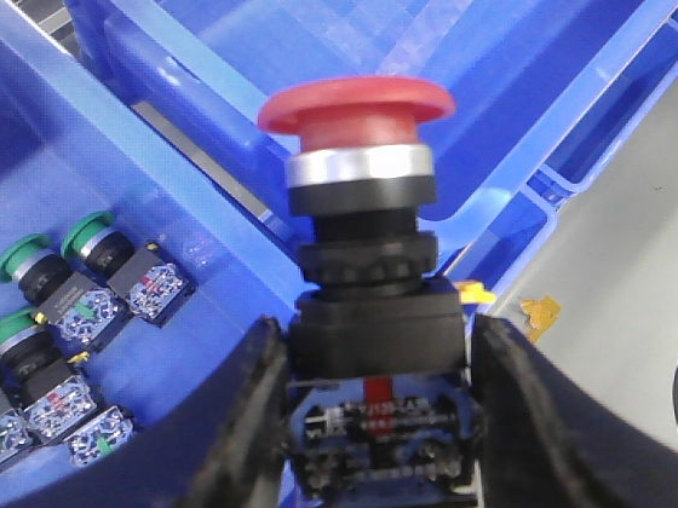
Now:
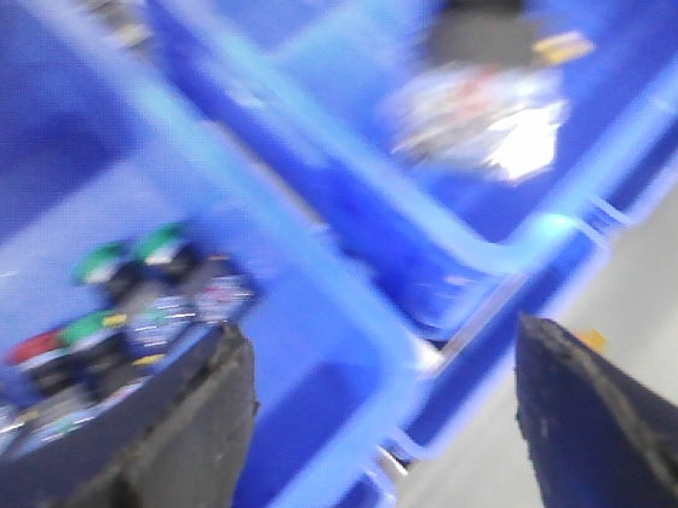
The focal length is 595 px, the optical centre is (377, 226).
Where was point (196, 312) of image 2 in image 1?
[126, 305]
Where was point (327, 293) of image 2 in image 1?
[266, 281]
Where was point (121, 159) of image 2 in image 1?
[42, 146]
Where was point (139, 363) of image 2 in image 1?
[68, 362]
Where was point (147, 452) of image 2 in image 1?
on the gripper
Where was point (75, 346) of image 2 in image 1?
[2, 347]
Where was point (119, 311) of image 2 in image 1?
[45, 308]
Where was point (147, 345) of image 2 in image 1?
[78, 343]
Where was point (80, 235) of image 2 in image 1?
[0, 227]
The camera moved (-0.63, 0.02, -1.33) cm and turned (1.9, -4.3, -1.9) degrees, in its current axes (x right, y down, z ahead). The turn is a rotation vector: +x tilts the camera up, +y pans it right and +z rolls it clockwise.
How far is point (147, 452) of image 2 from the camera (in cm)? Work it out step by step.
Match in image 1: it moves with the camera, so can't triangulate
Depth: about 6.9 cm
